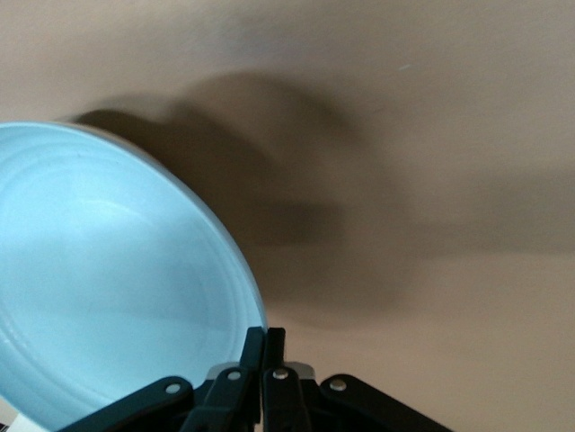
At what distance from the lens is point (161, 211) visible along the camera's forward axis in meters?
0.175

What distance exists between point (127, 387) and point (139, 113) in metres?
0.176

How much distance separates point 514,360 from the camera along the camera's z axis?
0.233 metres

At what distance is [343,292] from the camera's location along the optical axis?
0.832 ft

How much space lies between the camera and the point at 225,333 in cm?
19.1

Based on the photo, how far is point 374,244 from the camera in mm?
222

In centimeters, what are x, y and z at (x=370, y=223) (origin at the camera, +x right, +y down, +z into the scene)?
(5.0, 0.4, 21.5)

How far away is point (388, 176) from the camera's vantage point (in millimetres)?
195

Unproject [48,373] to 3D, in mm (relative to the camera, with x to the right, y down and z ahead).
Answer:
(-153, 99, 219)

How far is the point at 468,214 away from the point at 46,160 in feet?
0.726

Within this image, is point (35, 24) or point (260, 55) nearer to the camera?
point (260, 55)

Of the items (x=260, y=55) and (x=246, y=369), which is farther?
(x=260, y=55)

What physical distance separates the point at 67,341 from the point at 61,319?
0.015 m

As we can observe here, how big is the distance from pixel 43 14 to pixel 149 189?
146mm

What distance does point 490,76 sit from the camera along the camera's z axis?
153 millimetres

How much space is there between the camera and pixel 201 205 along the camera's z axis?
0.481 feet

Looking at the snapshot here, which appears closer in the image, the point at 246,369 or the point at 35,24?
the point at 246,369

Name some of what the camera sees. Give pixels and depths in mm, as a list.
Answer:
- blue plate (109, 271): 200 mm
